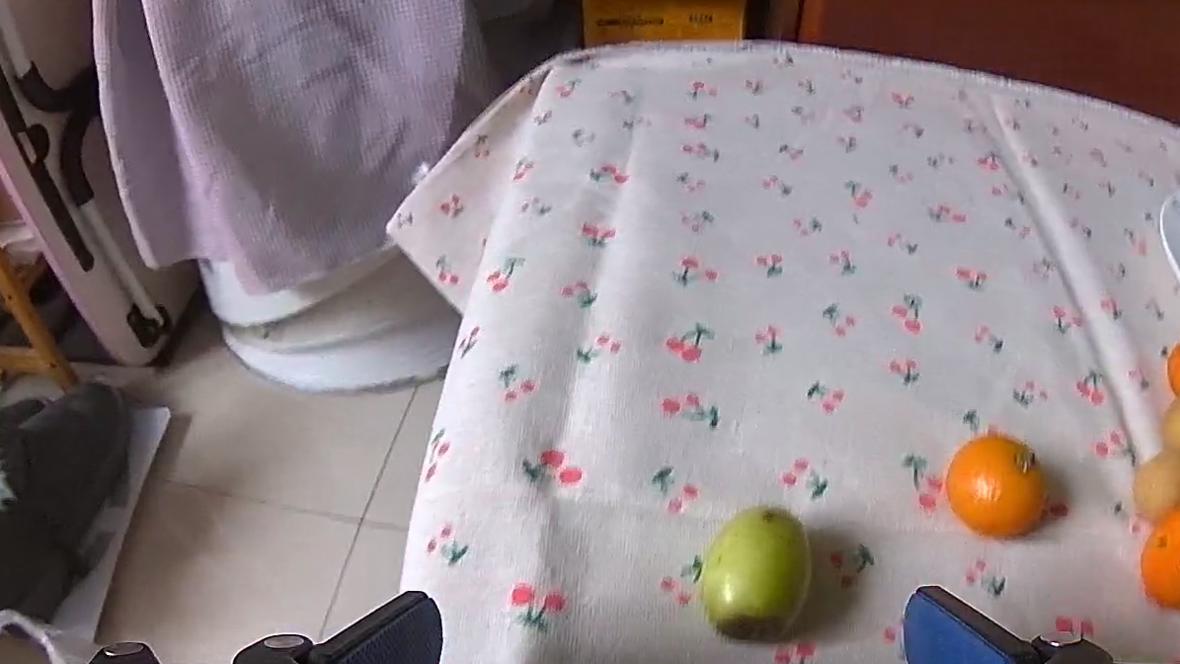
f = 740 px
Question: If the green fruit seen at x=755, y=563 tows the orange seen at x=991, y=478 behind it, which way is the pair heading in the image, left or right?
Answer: left

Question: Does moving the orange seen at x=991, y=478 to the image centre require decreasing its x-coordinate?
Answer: yes

